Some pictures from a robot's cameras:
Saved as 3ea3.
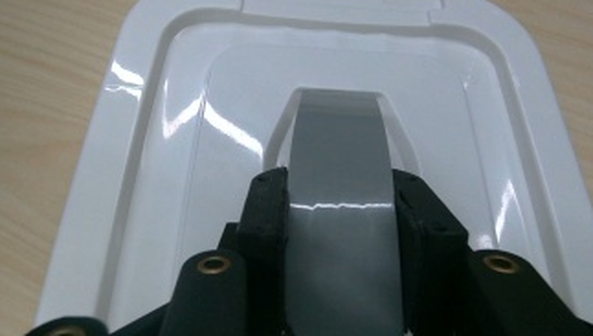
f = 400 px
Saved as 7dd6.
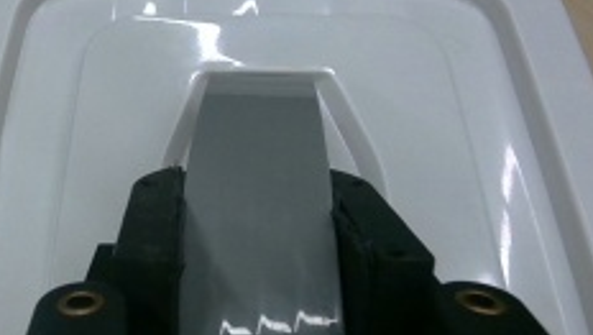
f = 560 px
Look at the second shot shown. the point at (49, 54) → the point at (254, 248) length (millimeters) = 102
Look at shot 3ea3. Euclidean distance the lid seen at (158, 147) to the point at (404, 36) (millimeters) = 117
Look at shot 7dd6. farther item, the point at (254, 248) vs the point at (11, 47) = point at (11, 47)
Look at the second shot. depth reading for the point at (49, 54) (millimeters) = 153
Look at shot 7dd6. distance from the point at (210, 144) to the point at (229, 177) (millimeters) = 10
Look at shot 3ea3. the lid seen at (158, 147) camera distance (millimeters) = 148
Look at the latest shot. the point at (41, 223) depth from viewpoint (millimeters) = 122
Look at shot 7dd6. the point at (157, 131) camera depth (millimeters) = 143
